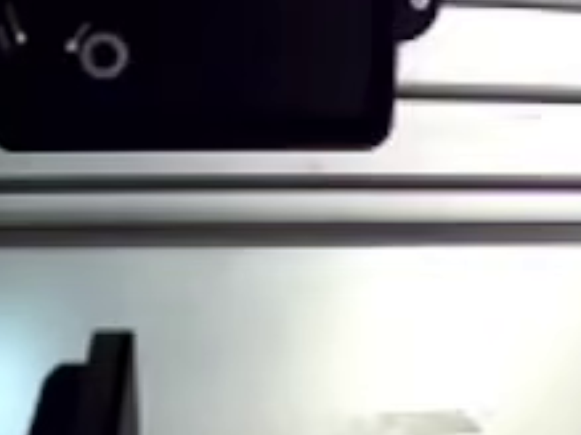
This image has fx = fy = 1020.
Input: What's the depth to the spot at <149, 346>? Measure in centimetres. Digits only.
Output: 55.1
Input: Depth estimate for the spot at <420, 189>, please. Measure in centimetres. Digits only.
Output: 54.1
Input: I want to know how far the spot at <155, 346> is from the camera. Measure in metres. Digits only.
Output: 0.553
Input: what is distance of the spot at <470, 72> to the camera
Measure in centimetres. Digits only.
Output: 51.3
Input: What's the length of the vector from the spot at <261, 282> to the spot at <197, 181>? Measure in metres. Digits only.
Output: 0.064
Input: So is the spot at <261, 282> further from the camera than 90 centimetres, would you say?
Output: No
